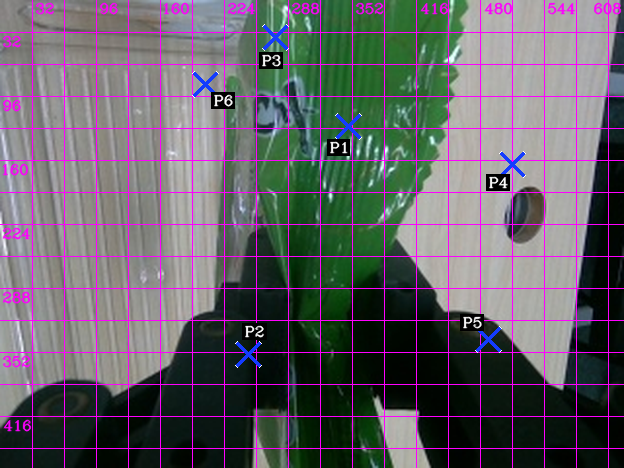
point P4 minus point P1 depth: 28.4 centimetres
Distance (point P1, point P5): 4.3 centimetres
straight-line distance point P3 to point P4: 33.6 centimetres
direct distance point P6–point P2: 21.0 centimetres
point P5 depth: 7.2 centimetres
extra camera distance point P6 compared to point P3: 17.0 centimetres
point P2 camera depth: 6.5 centimetres
